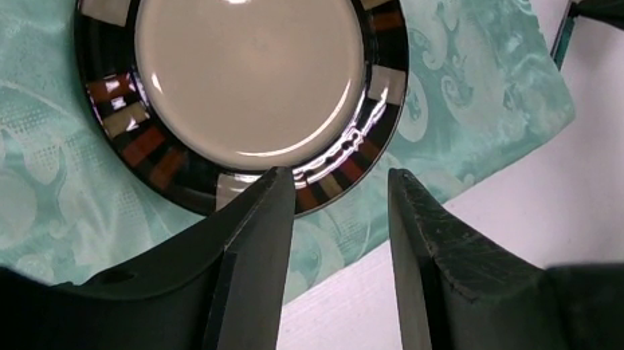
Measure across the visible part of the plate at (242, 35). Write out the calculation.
Actual size ≈ 22.0 cm
Edge pixels: (75, 39), (407, 44)
Apparent size = √((407 − 75)² + (44 − 39)²) = 332 px
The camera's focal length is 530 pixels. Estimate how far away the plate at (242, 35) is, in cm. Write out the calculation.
Depth = focal length × actual size ÷ apparent size = 530 × 22.0 ÷ 332 = 35.1 cm
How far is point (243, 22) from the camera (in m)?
0.34
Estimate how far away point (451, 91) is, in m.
0.45
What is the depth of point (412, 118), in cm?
42.3
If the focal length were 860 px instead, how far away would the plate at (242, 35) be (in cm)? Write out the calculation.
Depth = focal length × actual size ÷ apparent size = 860 × 22.0 ÷ 332 = 57.0 cm
